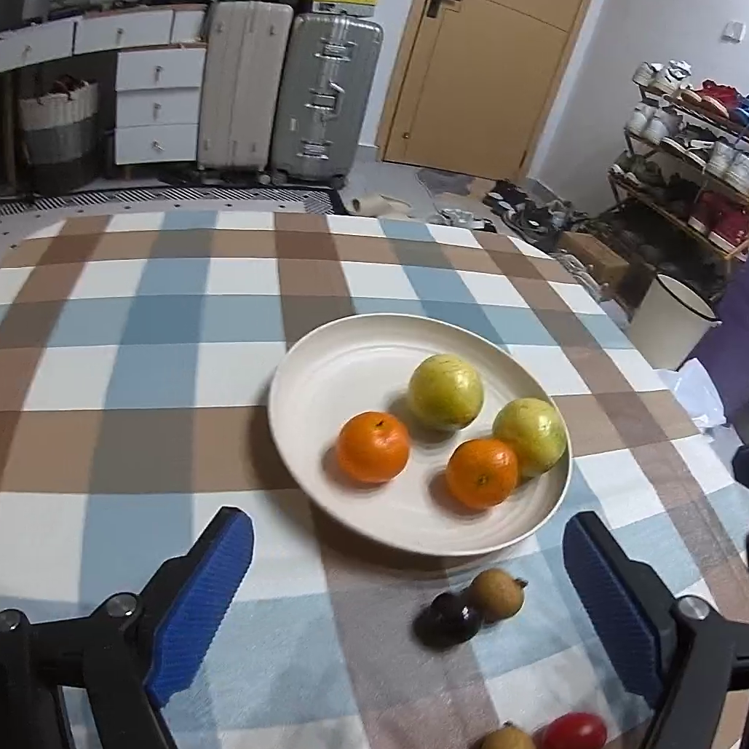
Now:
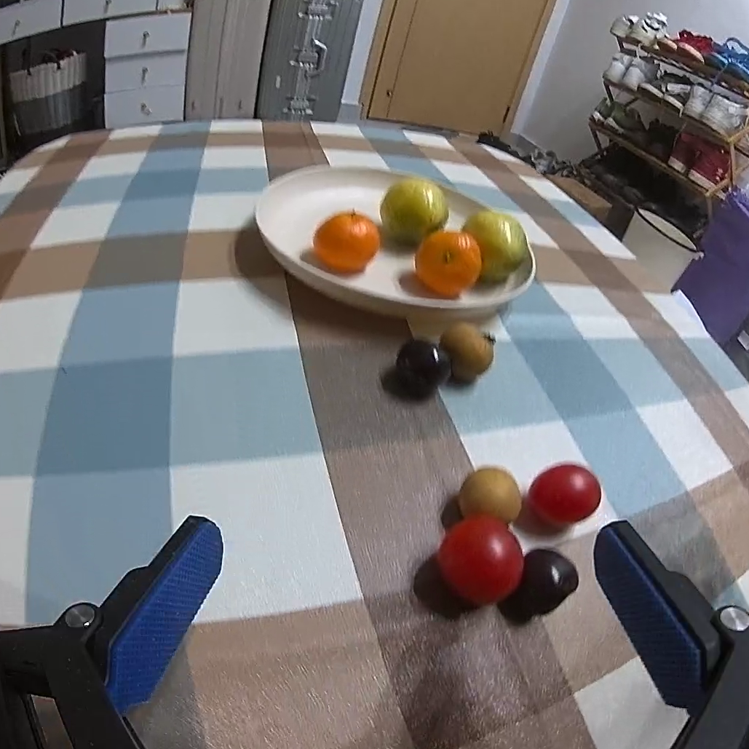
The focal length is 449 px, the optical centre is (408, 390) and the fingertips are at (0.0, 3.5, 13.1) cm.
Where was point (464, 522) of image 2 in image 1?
out of view
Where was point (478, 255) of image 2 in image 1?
[515, 472]
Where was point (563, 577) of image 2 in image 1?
out of view
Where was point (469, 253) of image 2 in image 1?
[505, 472]
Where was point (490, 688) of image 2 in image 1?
out of view
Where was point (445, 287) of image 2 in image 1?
[477, 504]
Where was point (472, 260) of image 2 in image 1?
[508, 479]
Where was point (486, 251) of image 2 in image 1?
[523, 461]
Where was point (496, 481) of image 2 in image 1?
[515, 745]
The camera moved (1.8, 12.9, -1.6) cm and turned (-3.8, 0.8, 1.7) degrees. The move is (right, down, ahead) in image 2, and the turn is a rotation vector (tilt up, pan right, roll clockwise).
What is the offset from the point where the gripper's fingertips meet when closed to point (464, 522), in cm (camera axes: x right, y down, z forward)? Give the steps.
In image 1: out of view, so can't triangulate
Depth by eye ~ 18.3 cm
Right of the camera ~ 2.4 cm
Down from the camera ~ 5.6 cm
Offset = (right, down, depth) - fingertips = (2.4, 5.6, 18.3) - (0.0, 3.5, 13.1) = (2.4, 2.1, 5.2) cm
Is that point where the fingertips would close? no
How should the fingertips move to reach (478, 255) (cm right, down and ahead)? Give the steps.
In image 1: (515, 472)
Lens distortion: small
Corrected for the turn = (515, 472) rotated by (3.8, -0.8, -1.7) degrees = (509, 438)
Parallax in y = 438 - 255 = 183 px
Pixels from centre = 438 - 390 = 48 px
Depth = (focal length * move down - pixels from centre * move ahead) / parallax = (449 * 12.9 - 48 * (-1.6)) / 183 = (5792.1 - (-76.8)) / 183 = 5868.9 / 183 = 32.1 cm
Right of the camera ~ 5.3 cm
Down from the camera ~ -10.0 cm
Offset = (right, down, depth) - fingertips = (5.3, -10.0, 32.1) - (0.0, 3.5, 13.1) = (5.3, -13.5, 19.0) cm
Is that point where the fingertips would close? no
